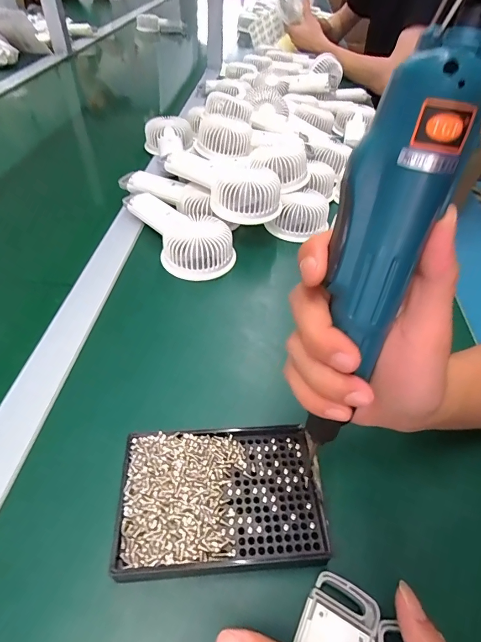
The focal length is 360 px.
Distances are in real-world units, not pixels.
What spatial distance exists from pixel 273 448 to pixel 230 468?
0.120 feet

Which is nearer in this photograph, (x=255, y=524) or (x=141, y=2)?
(x=255, y=524)

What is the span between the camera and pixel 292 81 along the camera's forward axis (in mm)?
766

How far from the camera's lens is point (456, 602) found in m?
0.276

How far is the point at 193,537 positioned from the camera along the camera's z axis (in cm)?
22.9

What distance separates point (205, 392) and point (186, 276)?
0.162 metres

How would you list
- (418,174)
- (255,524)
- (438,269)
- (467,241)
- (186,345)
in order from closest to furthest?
(418,174)
(438,269)
(255,524)
(186,345)
(467,241)

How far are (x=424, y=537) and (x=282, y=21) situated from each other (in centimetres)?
122.6

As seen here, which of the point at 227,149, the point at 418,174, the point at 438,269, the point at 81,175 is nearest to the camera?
the point at 418,174

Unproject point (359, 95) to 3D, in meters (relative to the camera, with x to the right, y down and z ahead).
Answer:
(0.270, -0.512, 0.821)

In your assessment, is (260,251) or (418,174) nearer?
(418,174)

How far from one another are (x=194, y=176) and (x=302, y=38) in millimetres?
836

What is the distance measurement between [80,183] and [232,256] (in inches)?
40.34

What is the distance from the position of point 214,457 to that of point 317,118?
0.650m

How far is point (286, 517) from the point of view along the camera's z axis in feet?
0.808

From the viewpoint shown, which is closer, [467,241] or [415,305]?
[415,305]

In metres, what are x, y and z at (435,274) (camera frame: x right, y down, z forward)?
(0.091, -0.022, 0.168)

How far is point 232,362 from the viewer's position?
478mm

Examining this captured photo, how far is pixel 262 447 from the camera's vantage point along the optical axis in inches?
10.98

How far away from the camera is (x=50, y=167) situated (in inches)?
46.06

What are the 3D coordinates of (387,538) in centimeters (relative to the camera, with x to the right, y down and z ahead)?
(12.6, 18.6, 31.1)

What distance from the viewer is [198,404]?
1.596 feet

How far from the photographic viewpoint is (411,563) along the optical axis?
0.978 ft
